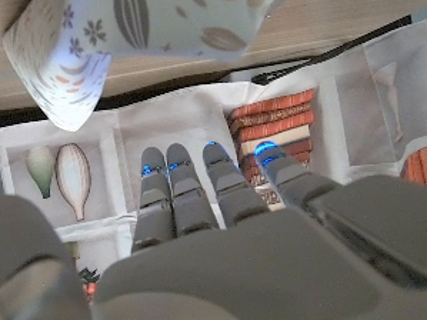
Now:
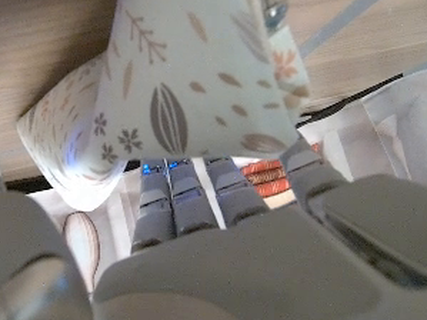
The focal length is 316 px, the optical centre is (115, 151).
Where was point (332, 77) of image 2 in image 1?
[332, 14]
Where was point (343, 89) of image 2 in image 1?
[345, 30]
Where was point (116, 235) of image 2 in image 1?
[107, 167]
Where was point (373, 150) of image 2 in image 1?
[367, 98]
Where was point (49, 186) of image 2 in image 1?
[39, 111]
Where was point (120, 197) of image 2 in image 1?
[112, 132]
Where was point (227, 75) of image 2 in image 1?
out of view
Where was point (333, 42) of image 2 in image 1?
out of view
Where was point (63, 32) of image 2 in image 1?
out of view
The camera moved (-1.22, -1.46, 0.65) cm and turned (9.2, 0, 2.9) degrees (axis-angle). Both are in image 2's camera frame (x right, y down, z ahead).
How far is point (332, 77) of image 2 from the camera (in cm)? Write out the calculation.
Match in image 1: (332, 14)
Lens distortion: small, but non-square pixels can throw off triangulation
Estimated depth ≈ 32.7 cm
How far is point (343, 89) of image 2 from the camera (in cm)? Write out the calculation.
Match in image 1: (345, 30)
Lens distortion: small, but non-square pixels can throw off triangulation
Estimated depth ≈ 40.3 cm
